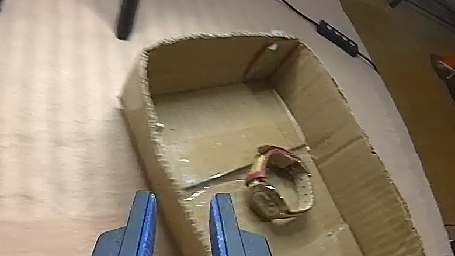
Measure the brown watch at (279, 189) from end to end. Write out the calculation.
Real size ≈ 5.8 cm
Edges: (272, 145), (285, 218)
Apparent size = √((285 − 272)² + (218 − 145)²) = 74 px
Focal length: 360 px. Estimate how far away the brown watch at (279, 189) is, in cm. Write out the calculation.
Depth = focal length × real size / apparent size = 360 × 5.8 / 74 = 28.2 cm
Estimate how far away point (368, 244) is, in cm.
27.5
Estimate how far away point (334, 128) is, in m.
0.301
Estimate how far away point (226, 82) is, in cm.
32.6
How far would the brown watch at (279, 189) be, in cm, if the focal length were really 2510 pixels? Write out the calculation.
Depth = focal length × real size / apparent size = 2510 × 5.8 / 74 = 196.7 cm
